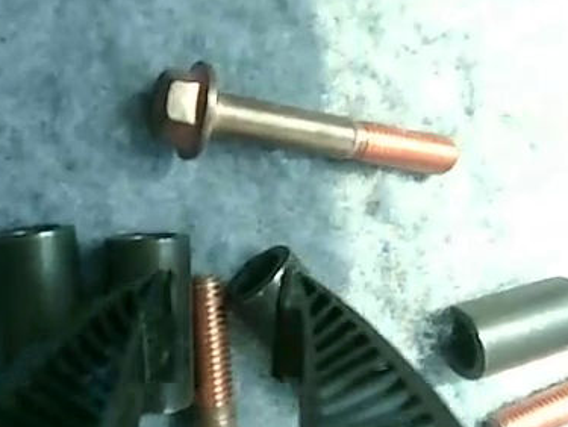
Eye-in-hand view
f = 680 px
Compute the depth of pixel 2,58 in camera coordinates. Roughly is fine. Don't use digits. Thirteen centimetres
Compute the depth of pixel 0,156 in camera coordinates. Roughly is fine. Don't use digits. Thirteen centimetres
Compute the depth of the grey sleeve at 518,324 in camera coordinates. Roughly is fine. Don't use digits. Seventeen centimetres
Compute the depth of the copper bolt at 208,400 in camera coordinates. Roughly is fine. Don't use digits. Fourteen centimetres
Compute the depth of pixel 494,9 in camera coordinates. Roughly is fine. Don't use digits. Eighteen centimetres
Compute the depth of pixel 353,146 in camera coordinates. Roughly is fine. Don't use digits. Fifteen centimetres
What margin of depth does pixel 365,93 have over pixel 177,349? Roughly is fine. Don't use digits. Three centimetres
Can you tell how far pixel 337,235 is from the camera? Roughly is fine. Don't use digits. Sixteen centimetres
